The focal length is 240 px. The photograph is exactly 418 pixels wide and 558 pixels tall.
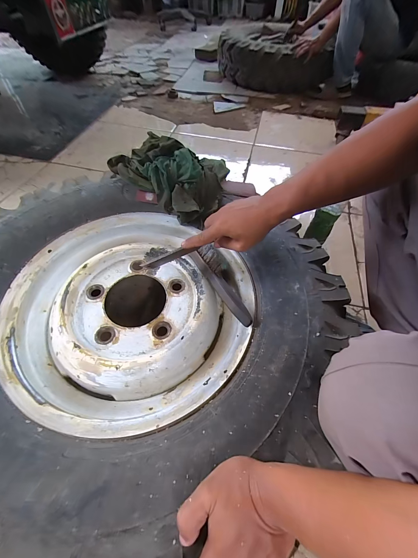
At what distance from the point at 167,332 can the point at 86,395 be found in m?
0.16

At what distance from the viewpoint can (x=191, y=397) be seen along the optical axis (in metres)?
0.35

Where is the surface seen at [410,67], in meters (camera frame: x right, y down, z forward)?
(1.144, -1.198, 1.372)

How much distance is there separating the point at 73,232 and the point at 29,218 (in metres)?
0.08

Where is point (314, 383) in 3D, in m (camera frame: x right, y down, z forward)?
(0.147, 0.144, 0.336)

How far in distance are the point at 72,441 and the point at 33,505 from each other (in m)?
0.06

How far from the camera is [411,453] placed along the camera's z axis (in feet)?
0.51

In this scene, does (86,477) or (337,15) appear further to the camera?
(337,15)

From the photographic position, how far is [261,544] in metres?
0.23

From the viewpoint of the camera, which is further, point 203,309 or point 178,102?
point 178,102

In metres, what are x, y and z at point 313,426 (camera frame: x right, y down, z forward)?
(0.135, 0.190, 0.312)

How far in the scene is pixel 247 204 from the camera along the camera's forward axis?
1.224ft

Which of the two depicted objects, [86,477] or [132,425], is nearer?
[86,477]

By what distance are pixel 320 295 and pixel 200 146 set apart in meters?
1.08

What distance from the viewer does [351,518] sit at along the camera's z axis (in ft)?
0.52

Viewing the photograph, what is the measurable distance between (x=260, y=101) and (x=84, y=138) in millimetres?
1011

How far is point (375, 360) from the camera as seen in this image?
185 millimetres

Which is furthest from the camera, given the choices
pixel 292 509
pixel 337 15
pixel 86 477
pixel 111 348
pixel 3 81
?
pixel 3 81

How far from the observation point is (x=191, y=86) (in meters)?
1.52

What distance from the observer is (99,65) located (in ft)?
5.73

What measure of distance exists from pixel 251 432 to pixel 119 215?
1.631 ft

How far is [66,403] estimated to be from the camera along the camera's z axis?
1.211 ft

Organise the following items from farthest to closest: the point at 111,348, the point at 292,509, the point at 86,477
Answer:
the point at 111,348 > the point at 86,477 > the point at 292,509
